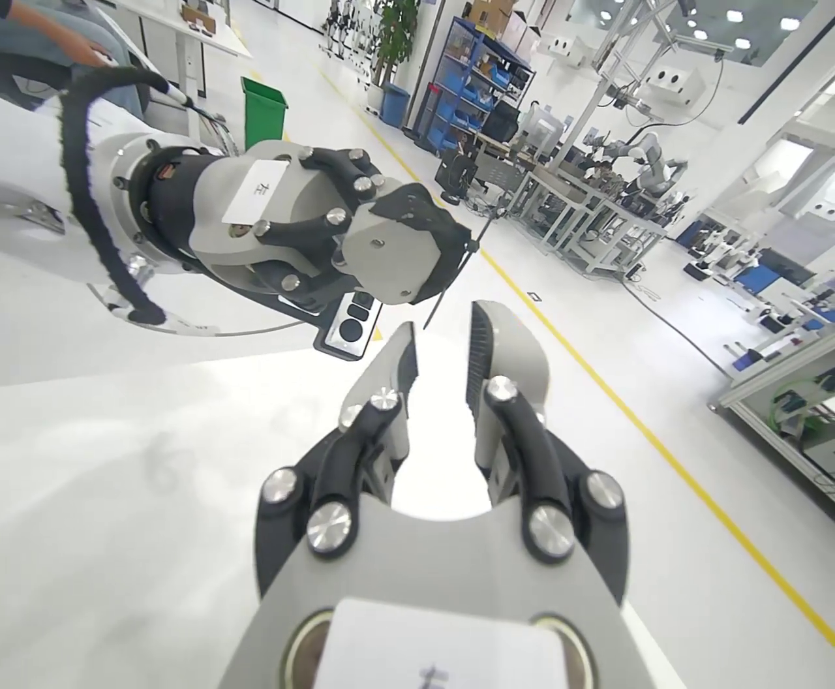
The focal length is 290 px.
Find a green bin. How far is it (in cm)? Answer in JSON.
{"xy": [265, 106], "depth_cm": 187.6}
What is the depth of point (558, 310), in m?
2.577
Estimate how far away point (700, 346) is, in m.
3.478
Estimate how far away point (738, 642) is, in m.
1.064
